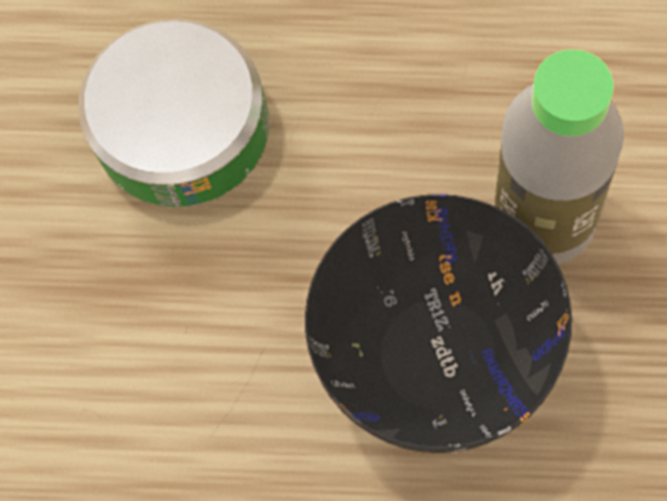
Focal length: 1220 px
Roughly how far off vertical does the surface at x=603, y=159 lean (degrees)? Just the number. 24
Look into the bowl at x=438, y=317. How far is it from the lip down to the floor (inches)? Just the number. 2.1
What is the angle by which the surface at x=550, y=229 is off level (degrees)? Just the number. 90
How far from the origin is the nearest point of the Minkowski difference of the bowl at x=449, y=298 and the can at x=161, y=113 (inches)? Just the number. 2.9
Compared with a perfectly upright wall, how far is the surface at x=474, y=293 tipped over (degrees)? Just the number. 50
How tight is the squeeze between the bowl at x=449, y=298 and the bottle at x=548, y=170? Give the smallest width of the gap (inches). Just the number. 0.2
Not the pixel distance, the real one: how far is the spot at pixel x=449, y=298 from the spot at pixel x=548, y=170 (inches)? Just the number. 3.9
